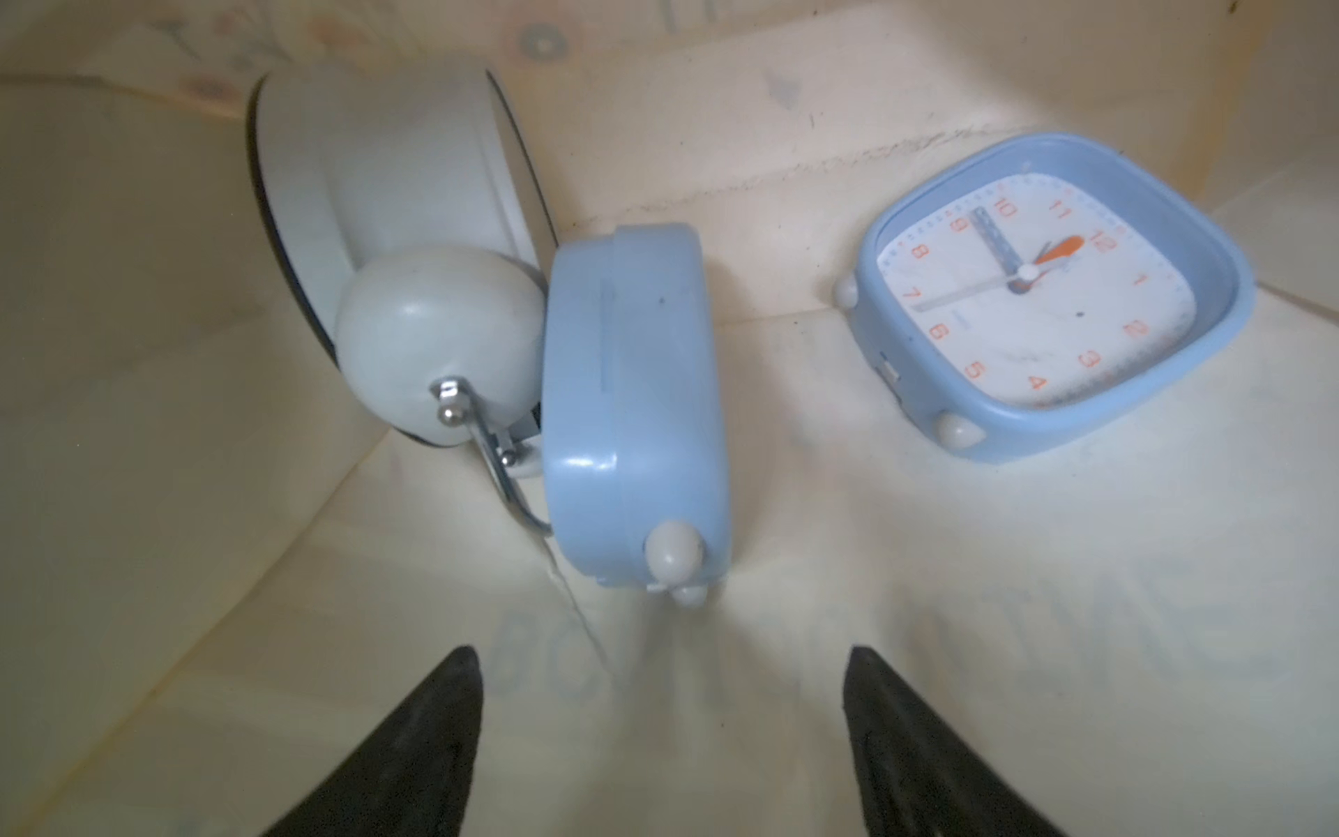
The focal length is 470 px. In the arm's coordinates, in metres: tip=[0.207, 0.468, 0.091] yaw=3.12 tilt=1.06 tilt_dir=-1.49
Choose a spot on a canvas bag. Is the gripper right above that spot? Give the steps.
Canvas bag: pixel (905, 552)
Spot straight below the gripper: (701, 700)
Offset right in the image ≈ 0.070 m
Offset up in the image ≈ 0.040 m
Image right, in the arm's axes = (cos(yaw), sin(yaw)) = (cos(3.12), sin(3.12)) = (-1.000, 0.022)
Image up, in the arm's axes = (-sin(yaw), cos(yaw)) = (-0.022, -1.000)
Move = offset right × image right + offset up × image up = 0.070 × (-1.000, 0.022) + 0.040 × (-0.022, -1.000) = (-0.071, -0.038) m
New position = tip + move = (0.207, 0.468) + (-0.071, -0.038) = (0.136, 0.430) m
Length of the move = √((-0.071)² + (-0.038)²) = 0.081 m
Lined up (within 0.02 m)? 0.081 ≥ 0.02, so no
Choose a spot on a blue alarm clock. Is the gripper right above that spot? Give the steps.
Blue alarm clock: pixel (637, 405)
Spot straight below the gripper: (701, 700)
Offset right in the image ≈ -0.004 m
Offset up in the image ≈ 0.050 m
Image right, in the arm's axes = (cos(yaw), sin(yaw)) = (cos(3.12), sin(3.12)) = (-1.000, 0.022)
Image up, in the arm's axes = (-sin(yaw), cos(yaw)) = (-0.022, -1.000)
Move = offset right × image right + offset up × image up = -0.004 × (-1.000, 0.022) + 0.050 × (-0.022, -1.000) = (0.003, -0.050) m
New position = tip + move = (0.207, 0.468) + (0.003, -0.050) = (0.210, 0.418) m
Length of the move = √(0.003² + (-0.050)²) = 0.050 m
Lined up (within 0.02 m)? 0.050 ≥ 0.02, so no
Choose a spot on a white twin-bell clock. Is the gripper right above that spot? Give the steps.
White twin-bell clock: pixel (391, 239)
Spot straight below the gripper: (701, 700)
Offset right in the image ≈ -0.067 m
Offset up in the image ≈ 0.091 m
Image right, in the arm's axes = (cos(yaw), sin(yaw)) = (cos(3.12), sin(3.12)) = (-1.000, 0.022)
Image up, in the arm's axes = (-sin(yaw), cos(yaw)) = (-0.022, -1.000)
Move = offset right × image right + offset up × image up = -0.067 × (-1.000, 0.022) + 0.091 × (-0.022, -1.000) = (0.065, -0.092) m
New position = tip + move = (0.207, 0.468) + (0.065, -0.092) = (0.272, 0.376) m
Length of the move = √(0.065² + (-0.092)²) = 0.113 m
Lined up (within 0.02 m)? 0.113 ≥ 0.02, so no
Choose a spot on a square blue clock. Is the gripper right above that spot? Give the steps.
Square blue clock: pixel (1050, 297)
Spot straight below the gripper: (701, 700)
Offset right in the image ≈ 0.121 m
Offset up in the image ≈ 0.102 m
Image right, in the arm's axes = (cos(yaw), sin(yaw)) = (cos(3.12), sin(3.12)) = (-1.000, 0.022)
Image up, in the arm's axes = (-sin(yaw), cos(yaw)) = (-0.022, -1.000)
Move = offset right × image right + offset up × image up = 0.121 × (-1.000, 0.022) + 0.102 × (-0.022, -1.000) = (-0.123, -0.099) m
New position = tip + move = (0.207, 0.468) + (-0.123, -0.099) = (0.084, 0.369) m
Length of the move = √((-0.123)² + (-0.099)²) = 0.158 m
Lined up (within 0.02 m)? 0.158 ≥ 0.02, so no
